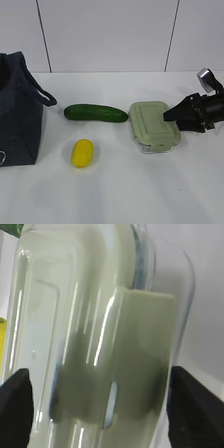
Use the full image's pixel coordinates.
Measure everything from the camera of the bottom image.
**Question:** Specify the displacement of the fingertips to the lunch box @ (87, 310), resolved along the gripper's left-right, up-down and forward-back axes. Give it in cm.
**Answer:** To get to the lunch box @ (87, 310): 0.4 centimetres left, 3.2 centimetres up and 0.2 centimetres forward.

